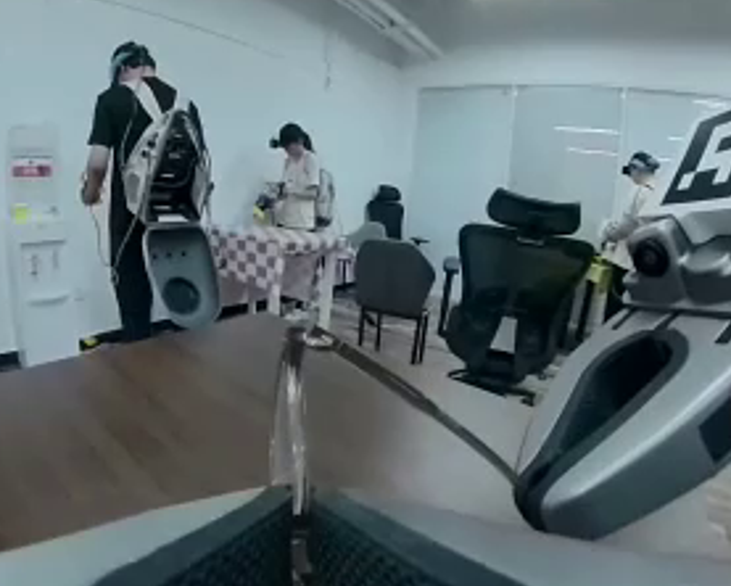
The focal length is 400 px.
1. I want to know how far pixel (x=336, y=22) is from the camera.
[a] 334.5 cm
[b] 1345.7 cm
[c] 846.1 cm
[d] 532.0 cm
a
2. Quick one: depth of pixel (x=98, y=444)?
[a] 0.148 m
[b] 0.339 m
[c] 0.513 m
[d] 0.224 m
b
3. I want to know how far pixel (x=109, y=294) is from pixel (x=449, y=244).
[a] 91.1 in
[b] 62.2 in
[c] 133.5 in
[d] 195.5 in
c
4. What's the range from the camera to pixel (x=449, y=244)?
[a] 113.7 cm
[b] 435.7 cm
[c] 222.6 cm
b
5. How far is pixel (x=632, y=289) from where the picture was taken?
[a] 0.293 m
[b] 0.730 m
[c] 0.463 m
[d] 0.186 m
d
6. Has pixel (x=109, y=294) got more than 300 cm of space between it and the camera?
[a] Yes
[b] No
b
